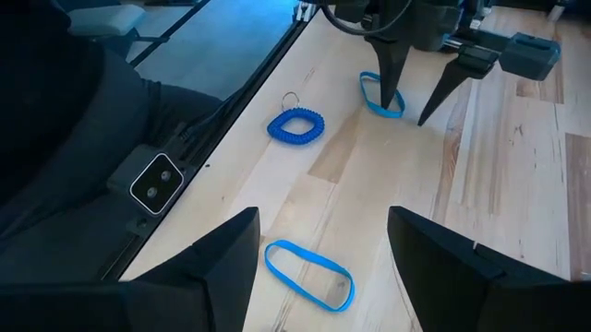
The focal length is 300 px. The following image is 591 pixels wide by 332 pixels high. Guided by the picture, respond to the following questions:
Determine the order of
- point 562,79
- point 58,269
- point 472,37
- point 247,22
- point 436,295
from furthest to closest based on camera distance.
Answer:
1. point 247,22
2. point 58,269
3. point 562,79
4. point 472,37
5. point 436,295

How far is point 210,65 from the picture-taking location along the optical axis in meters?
1.756

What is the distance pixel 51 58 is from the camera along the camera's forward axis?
1.533 ft

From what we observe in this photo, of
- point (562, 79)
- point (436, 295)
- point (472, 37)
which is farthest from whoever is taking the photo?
point (562, 79)

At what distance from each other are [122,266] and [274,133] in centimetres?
18.0

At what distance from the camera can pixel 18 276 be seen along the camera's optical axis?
46.0 cm

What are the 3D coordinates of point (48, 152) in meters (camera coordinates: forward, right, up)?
(0.466, -0.399, 0.020)

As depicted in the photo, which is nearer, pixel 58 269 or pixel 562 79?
pixel 562 79

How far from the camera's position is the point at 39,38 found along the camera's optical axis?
457mm

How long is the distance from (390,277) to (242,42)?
1898 mm

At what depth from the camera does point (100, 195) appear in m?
0.533

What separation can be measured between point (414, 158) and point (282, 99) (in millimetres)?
160

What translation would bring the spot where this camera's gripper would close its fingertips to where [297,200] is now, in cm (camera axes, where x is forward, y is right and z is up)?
(16.1, -1.4, -1.3)

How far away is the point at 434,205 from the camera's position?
255 mm

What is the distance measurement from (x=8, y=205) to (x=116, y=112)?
217 mm

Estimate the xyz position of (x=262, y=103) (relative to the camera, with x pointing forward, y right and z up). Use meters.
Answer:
(0.345, -0.045, 0.071)

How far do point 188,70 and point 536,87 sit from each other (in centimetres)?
176.2

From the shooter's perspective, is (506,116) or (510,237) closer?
(510,237)

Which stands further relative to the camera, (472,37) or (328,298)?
(472,37)

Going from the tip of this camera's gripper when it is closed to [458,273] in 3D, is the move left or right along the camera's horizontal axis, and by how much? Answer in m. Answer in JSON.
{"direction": "right", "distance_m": 0.025}

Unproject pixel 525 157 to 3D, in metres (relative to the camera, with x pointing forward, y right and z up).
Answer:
(0.273, 0.206, 0.008)

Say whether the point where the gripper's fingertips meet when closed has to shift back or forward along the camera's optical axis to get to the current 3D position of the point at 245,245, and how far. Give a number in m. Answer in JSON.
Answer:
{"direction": "back", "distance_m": 0.026}

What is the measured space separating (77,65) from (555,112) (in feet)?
2.226

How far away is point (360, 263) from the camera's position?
23.3 centimetres

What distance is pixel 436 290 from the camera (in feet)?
0.250

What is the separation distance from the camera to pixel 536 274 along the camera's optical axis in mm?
60

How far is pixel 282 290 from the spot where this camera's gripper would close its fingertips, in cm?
14.2
